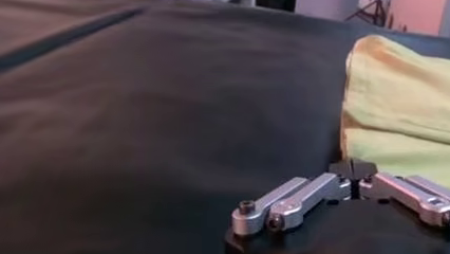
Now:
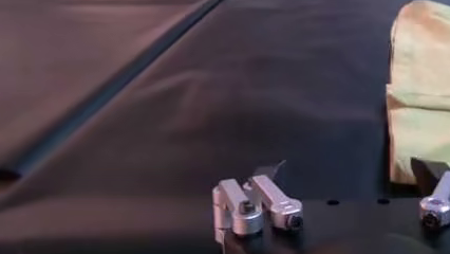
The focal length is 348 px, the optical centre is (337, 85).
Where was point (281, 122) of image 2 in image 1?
[140, 188]
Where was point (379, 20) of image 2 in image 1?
[310, 65]
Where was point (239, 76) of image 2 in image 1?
[106, 114]
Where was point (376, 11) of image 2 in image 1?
[308, 54]
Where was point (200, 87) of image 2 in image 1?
[40, 123]
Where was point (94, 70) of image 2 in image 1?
out of view
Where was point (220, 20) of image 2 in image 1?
[114, 40]
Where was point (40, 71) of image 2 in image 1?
out of view
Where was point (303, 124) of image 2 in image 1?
[172, 193]
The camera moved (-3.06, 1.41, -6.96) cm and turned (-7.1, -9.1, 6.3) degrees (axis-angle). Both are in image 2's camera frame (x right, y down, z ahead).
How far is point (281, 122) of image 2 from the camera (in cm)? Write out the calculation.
Match in image 1: (140, 188)
Lens distortion: small
Corrected for the turn = (140, 188) rotated by (7.1, 9.1, -6.3) degrees = (221, 153)
Shift in x = 221 − 281 = -60 px
Pixels from centre = 221 − 337 = -116 px
Depth = (focal length × move right − pixels from centre × move ahead) / shift = (348 × (-3.06) − (-116) × (-6.96)) / (-60) = (-1064.88 − 807.36) / (-60) = -1872.24 / (-60) = 31.2 cm
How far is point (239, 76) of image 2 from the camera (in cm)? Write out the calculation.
Match in image 1: (106, 114)
Lens distortion: small
Corrected for the turn = (106, 114) rotated by (7.1, 9.1, -6.3) degrees = (181, 90)
Shift in x = 181 − 239 = -58 px
Pixels from centre = 181 − 337 = -156 px
Depth = (focal length × move right − pixels from centre × move ahead) / shift = (348 × (-3.06) − (-156) × (-6.96)) / (-58) = (-1064.88 − 1085.76) / (-58) = -2150.64 / (-58) = 37.1 cm
